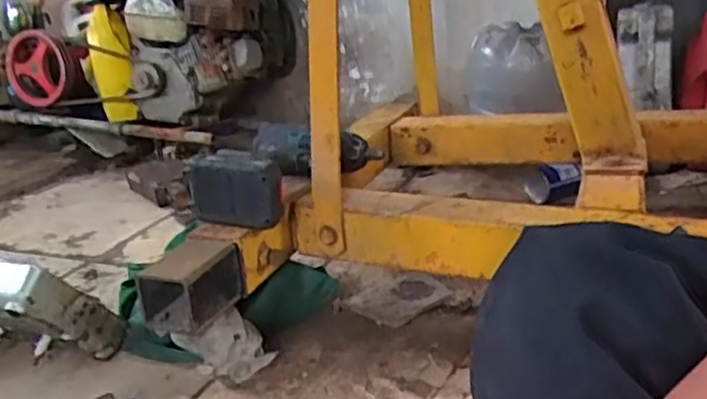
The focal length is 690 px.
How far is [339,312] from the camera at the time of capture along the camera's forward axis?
3.001ft

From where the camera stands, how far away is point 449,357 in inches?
31.65

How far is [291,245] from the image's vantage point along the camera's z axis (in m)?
0.859

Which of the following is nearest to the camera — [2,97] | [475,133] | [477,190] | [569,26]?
[569,26]

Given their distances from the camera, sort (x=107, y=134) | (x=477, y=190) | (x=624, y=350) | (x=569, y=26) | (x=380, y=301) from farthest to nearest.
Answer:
(x=107, y=134) > (x=477, y=190) > (x=380, y=301) > (x=569, y=26) > (x=624, y=350)

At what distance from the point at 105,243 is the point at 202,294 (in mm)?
576

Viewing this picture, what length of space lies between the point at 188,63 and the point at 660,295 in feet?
4.158

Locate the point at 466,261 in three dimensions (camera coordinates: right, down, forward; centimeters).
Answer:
(12.8, 6.9, 77.3)

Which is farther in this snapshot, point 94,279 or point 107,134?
point 107,134

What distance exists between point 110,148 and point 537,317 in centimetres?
143.4

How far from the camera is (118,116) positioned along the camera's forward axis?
156.0cm

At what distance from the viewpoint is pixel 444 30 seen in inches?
60.94

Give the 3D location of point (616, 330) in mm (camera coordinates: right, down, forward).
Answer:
(152, 75, 395)

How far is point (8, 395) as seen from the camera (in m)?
0.775

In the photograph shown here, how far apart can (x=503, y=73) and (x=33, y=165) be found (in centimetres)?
107.4

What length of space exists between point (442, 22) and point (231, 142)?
564mm

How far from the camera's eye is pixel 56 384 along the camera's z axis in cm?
79.5

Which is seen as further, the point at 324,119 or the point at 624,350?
the point at 324,119

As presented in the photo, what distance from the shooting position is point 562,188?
122.7 centimetres

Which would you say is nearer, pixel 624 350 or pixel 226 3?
pixel 624 350

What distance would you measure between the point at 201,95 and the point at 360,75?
37.7cm

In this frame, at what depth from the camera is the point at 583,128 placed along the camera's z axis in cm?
87.8

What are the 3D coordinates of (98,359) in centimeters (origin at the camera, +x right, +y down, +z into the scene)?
(-30.9, 19.4, 83.1)
